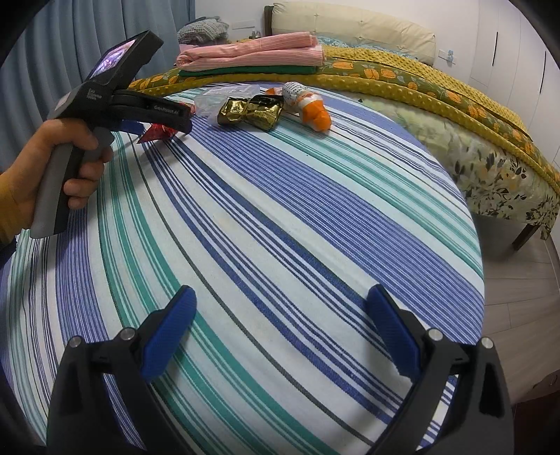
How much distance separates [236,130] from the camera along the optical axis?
0.774ft

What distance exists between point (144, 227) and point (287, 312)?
0.125 meters

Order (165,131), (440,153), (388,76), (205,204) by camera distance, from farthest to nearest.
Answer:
(440,153)
(388,76)
(165,131)
(205,204)

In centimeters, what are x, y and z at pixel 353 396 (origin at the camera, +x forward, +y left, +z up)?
(7.9, -3.6, -8.2)

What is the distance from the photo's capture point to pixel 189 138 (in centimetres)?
23.0

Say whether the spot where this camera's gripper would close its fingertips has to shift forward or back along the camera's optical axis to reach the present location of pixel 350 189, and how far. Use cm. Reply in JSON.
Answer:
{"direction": "forward", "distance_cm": 3.8}

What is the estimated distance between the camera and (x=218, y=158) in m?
0.198

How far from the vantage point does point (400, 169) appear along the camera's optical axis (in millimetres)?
189

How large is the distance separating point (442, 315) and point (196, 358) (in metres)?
0.147

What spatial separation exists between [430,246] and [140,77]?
1.934 m

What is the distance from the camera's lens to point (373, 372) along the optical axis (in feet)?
0.281

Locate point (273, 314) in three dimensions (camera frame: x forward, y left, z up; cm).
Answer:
(10.8, 0.3, -4.4)

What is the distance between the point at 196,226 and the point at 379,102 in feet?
1.554

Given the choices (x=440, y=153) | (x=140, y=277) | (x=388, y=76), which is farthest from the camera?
(x=440, y=153)

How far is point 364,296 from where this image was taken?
113 millimetres

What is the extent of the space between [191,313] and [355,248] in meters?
0.106

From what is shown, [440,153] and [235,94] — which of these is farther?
[440,153]

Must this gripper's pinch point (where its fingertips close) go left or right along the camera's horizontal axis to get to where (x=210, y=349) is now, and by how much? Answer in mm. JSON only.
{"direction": "left", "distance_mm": 37}

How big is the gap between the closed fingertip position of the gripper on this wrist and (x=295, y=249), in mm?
27

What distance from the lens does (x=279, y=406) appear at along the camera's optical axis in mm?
78

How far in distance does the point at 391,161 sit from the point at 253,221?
15.8cm

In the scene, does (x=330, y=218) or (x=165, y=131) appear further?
(x=165, y=131)

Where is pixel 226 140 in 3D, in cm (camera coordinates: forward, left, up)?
(22.1, 6.0, 10.2)

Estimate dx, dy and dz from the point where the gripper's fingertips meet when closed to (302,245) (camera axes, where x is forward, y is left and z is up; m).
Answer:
(0.006, -0.013, 0.027)

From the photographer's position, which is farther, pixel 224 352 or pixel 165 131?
pixel 165 131

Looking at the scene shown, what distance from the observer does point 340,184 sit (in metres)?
0.171

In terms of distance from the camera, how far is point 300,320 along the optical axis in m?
0.106
